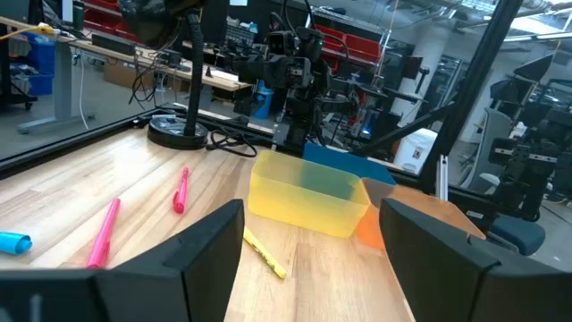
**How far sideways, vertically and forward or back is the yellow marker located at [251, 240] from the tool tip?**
left: 2.3 in, down: 6.5 in, forward: 8.8 in

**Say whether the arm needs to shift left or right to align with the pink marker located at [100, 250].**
left

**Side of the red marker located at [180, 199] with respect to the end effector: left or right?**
left

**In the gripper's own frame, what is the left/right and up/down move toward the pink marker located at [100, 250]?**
left: 7.9 in, down: 5.0 in

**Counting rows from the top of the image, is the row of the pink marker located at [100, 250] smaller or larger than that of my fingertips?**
larger

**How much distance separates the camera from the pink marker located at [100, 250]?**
11.5 in

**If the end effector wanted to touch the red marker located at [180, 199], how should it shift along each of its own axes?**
left: 6.5 in, down: 5.2 in, forward: 10.7 in

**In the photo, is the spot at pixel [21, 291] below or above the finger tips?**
below

